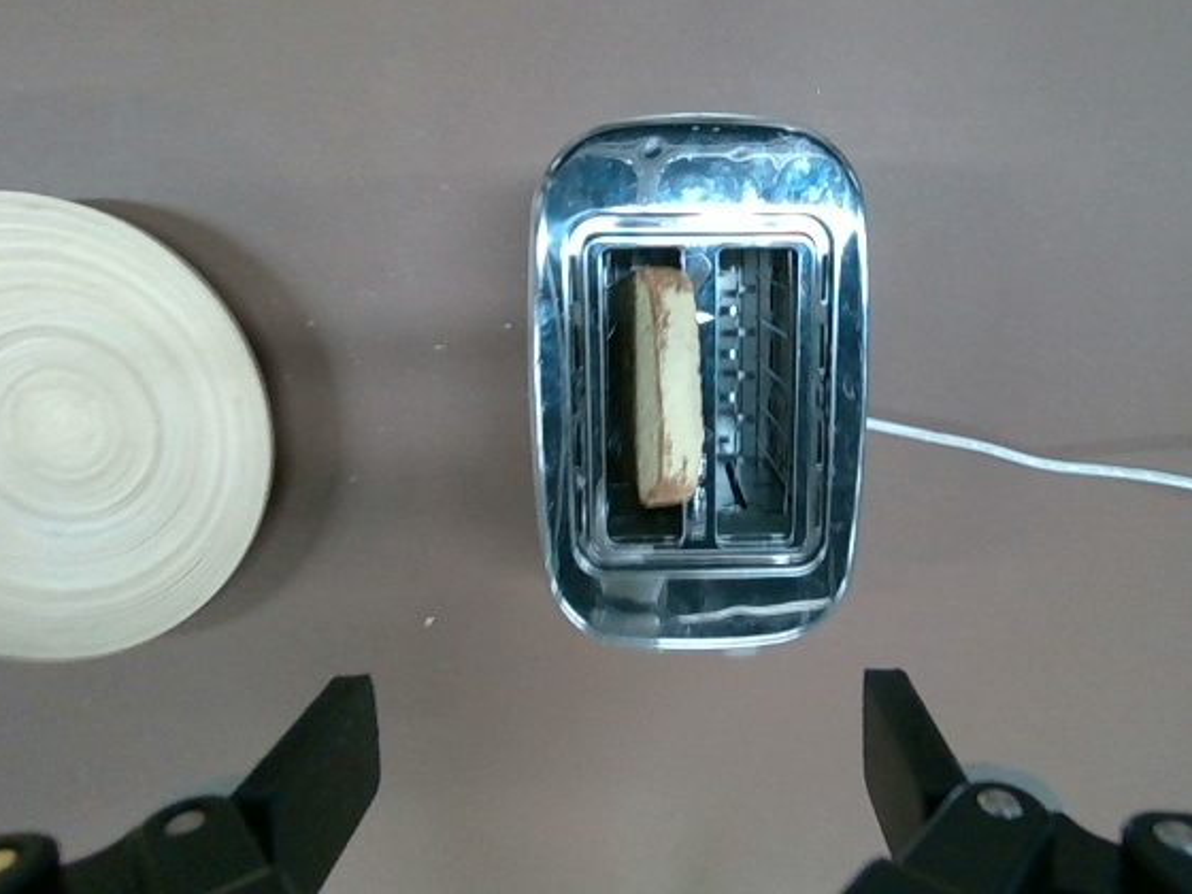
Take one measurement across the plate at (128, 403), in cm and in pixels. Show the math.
True span: about 28.1 cm
Edges: (130, 226), (130, 646)
Apparent span = 646 - 226 = 420 px
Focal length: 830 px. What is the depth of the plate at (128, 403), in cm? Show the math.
Distance from the camera = focal length * true span / apparent span = 830 * 28.1 / 420 = 55.5 cm
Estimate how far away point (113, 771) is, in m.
0.599
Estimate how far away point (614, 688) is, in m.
0.596
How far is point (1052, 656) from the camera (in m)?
0.599
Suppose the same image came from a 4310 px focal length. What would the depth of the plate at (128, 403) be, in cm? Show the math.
Distance from the camera = focal length * true span / apparent span = 4310 * 28.1 / 420 = 288.4 cm
